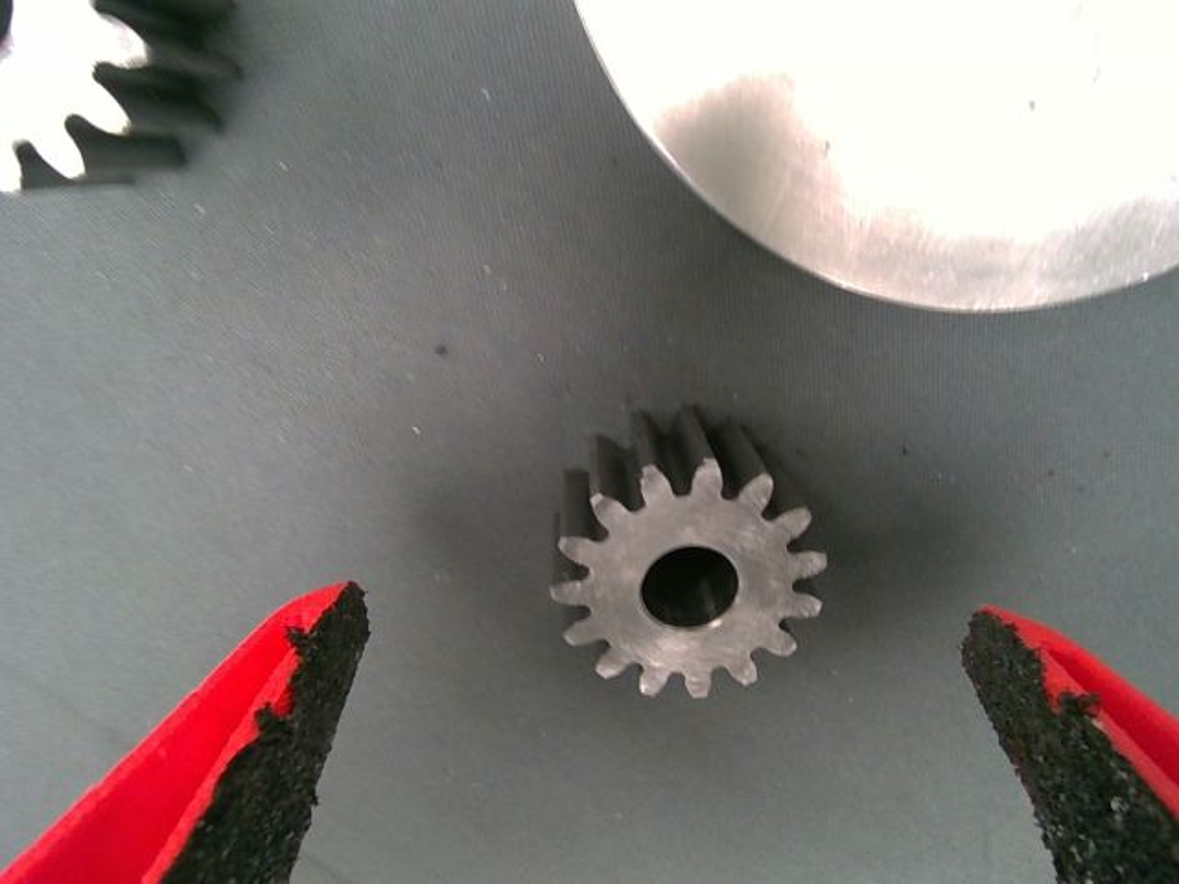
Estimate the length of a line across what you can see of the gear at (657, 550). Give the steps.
True size: about 3.9 cm
Endpoints: (560, 538), (821, 572)
Apparent size = sqrt((821 - 560)^2 + (572 - 538)^2) = 263 px
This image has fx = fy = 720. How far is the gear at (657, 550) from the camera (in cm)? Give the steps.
Distance = focal length * true size / apparent size = 720 * 3.9 / 263 = 10.7 cm
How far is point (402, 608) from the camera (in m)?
0.13
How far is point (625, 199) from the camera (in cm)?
10.9
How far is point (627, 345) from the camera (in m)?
0.12
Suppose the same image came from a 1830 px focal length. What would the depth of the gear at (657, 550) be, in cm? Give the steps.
Distance = focal length * true size / apparent size = 1830 * 3.9 / 263 = 27.1 cm
